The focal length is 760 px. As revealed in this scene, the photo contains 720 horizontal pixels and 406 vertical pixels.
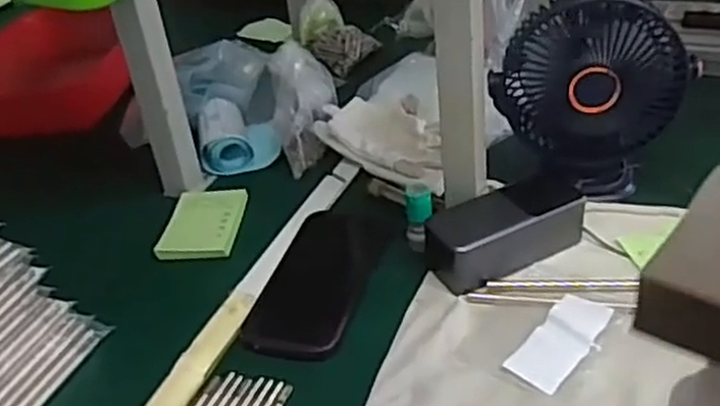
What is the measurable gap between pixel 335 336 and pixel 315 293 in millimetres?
54

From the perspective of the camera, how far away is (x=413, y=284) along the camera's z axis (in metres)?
0.634

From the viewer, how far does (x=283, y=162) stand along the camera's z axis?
809 mm

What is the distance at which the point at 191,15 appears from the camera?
1261 mm

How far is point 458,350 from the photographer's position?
564mm

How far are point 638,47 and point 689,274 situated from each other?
17.84 inches

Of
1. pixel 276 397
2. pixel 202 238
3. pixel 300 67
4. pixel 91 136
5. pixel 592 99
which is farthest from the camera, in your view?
pixel 91 136

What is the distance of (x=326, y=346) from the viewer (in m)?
0.586

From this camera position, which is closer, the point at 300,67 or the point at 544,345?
the point at 544,345

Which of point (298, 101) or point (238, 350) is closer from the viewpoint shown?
point (238, 350)

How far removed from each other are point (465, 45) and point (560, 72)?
135 millimetres

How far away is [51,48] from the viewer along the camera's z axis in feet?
3.402

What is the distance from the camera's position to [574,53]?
25.60 inches

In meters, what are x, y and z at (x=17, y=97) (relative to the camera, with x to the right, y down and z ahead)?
(-0.453, -0.140, 1.011)

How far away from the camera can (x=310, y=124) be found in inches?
31.93

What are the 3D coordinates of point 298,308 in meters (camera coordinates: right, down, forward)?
(-0.050, 0.086, 0.623)

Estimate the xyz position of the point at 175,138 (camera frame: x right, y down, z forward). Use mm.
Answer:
(-183, -64, 757)

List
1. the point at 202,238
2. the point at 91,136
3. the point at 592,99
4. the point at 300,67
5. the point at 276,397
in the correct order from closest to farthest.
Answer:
the point at 276,397
the point at 592,99
the point at 202,238
the point at 300,67
the point at 91,136

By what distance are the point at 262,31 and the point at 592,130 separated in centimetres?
62.8

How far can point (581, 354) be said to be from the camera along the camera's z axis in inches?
21.46

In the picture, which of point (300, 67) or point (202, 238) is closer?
point (202, 238)

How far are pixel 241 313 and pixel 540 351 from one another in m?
0.241

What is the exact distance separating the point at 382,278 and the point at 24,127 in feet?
2.062
